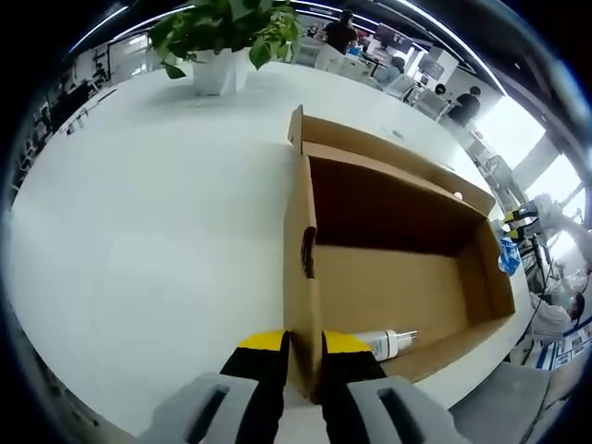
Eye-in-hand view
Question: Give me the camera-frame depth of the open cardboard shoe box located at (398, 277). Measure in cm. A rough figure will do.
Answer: about 21 cm

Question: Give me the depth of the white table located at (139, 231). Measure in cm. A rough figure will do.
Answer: about 16 cm

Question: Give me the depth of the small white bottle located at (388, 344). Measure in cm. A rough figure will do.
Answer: about 14 cm

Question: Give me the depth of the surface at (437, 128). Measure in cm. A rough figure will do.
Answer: about 71 cm

